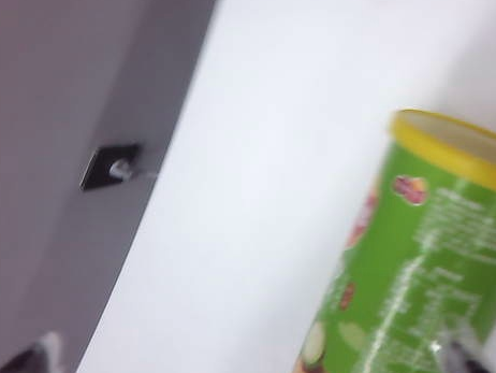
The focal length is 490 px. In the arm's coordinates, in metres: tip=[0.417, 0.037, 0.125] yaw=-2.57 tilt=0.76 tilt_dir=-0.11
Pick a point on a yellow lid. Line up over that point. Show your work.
Yellow lid: pixel (467, 151)
Going straight down, the gripper lands at: (418, 250)
Gap right in the picture ≈ 0.013 m
Gap up in the picture ≈ 0.035 m
Picture right, in the arm's axes = (cos(yaw), sin(yaw)) = (cos(-2.57), sin(-2.57)) = (-0.841, -0.541)
Picture up, in the arm's axes = (-sin(yaw), cos(yaw)) = (0.541, -0.841)
Move = gap right × picture right + gap up × picture up = 0.013 × (-0.841, -0.541) + 0.035 × (0.541, -0.841) = (0.008, -0.036) m
Goal = tip + move = (0.417, 0.037) + (0.008, -0.036) = (0.425, 0.001) m
Length of the move = √(0.008² + (-0.036)²) = 0.037 m
Lined up before the move (within 0.02 m)? 0.037 ≥ 0.02, so no
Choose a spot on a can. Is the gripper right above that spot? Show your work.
Can: pixel (461, 207)
Going straight down, the gripper lands at: (418, 250)
Gap right in the picture ≈ 0.013 m
Gap up in the picture ≈ 0.017 m
Picture right, in the arm's axes = (cos(yaw), sin(yaw)) = (cos(-2.57), sin(-2.57)) = (-0.841, -0.541)
Picture up, in the arm's axes = (-sin(yaw), cos(yaw)) = (0.541, -0.841)
Move = gap right × picture right + gap up × picture up = 0.013 × (-0.841, -0.541) + 0.017 × (0.541, -0.841) = (-0.002, -0.021) m
Goal = tip + move = (0.417, 0.037) + (-0.002, -0.021) = (0.415, 0.016) m
Length of the move = √((-0.002)² + (-0.021)²) = 0.021 m
Lined up (within 0.02 m)? 0.021 ≥ 0.02, so no
